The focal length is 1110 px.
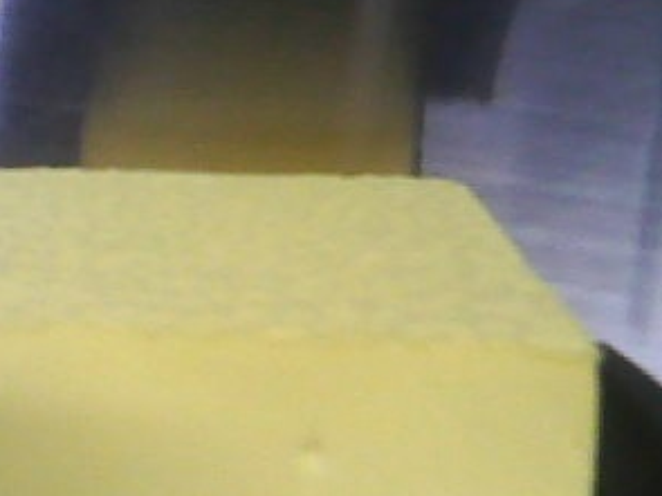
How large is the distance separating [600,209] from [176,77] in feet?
0.216

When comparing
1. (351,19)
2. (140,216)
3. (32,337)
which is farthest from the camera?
(351,19)

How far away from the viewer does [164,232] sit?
9.3cm

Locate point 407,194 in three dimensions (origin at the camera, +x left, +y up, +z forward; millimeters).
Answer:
(-7, 5, 108)

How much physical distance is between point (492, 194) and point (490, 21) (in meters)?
0.026

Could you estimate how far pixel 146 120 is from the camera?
0.166 metres

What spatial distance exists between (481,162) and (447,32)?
0.020 meters

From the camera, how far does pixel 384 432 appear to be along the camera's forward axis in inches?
2.94

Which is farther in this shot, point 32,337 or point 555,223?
point 555,223

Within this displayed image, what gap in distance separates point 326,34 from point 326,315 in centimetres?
9.3

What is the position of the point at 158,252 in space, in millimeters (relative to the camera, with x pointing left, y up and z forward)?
(14, 0, 88)

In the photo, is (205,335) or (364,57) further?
(364,57)

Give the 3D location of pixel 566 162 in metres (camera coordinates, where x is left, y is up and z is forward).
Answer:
(-0.034, 0.013, 0.168)

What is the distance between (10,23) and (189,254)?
3.51 inches

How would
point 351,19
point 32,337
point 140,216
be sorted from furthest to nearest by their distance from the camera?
1. point 351,19
2. point 140,216
3. point 32,337

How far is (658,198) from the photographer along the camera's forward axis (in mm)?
170

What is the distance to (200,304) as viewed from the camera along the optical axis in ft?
0.252

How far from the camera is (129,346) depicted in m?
0.071

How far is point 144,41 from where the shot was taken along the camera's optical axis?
16.3 centimetres

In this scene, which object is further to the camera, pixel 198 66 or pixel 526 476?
pixel 198 66

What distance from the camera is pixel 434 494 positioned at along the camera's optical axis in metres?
0.076

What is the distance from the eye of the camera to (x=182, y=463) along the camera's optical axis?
0.073 meters

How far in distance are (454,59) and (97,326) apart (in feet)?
0.341
